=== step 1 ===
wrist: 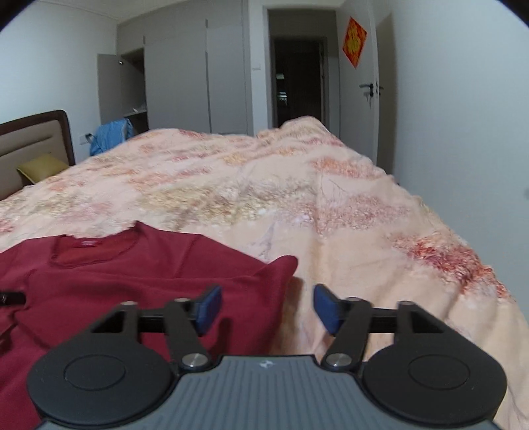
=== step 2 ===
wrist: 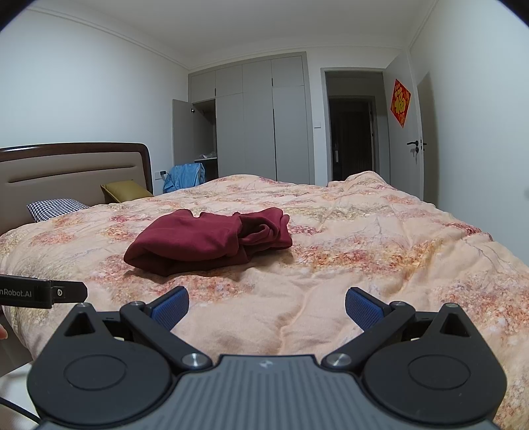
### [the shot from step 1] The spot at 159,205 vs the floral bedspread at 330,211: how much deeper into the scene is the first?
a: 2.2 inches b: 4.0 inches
b: 4.0 inches

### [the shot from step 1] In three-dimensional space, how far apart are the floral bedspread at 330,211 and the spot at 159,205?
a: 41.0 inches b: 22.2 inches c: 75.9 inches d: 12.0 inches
d: 12.0 inches

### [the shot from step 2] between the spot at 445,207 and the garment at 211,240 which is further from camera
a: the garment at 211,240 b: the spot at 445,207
b: the spot at 445,207

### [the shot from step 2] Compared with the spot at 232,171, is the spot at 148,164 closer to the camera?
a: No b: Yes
b: Yes

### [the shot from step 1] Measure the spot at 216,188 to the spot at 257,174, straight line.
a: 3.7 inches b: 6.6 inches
a: 3.7 inches

